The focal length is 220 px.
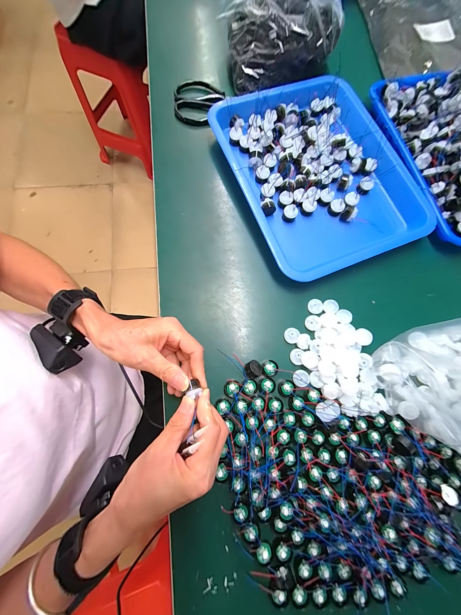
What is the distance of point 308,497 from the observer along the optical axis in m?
0.256

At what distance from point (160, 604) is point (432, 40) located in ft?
4.535

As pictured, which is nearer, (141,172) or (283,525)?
(283,525)

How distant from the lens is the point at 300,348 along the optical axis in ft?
0.980

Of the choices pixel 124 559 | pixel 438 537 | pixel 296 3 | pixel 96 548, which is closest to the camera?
pixel 96 548

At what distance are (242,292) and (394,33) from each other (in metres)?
0.669

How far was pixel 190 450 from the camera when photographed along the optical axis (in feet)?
0.655

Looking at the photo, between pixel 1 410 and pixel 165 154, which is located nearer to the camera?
pixel 1 410

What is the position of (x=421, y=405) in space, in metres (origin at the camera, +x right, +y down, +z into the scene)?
(0.240, 0.123, 0.278)

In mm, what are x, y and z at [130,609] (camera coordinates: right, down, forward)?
(-219, 659, 484)

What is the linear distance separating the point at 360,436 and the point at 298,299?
0.192 metres

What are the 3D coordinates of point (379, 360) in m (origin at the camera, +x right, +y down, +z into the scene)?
(0.198, 0.070, 0.296)

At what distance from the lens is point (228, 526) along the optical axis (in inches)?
10.05

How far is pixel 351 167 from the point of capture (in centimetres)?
37.4

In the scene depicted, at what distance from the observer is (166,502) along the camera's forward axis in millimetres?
185

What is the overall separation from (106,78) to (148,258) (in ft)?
2.258

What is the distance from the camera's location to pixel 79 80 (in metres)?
0.899

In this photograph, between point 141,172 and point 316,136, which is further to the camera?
point 141,172

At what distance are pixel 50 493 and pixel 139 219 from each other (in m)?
1.212

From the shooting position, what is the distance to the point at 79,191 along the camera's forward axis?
3.898 feet

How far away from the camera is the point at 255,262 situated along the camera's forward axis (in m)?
0.335

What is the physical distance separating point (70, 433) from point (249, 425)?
0.215 metres

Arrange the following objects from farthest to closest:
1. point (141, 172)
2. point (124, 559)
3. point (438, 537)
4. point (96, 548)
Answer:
point (141, 172) > point (124, 559) > point (438, 537) > point (96, 548)
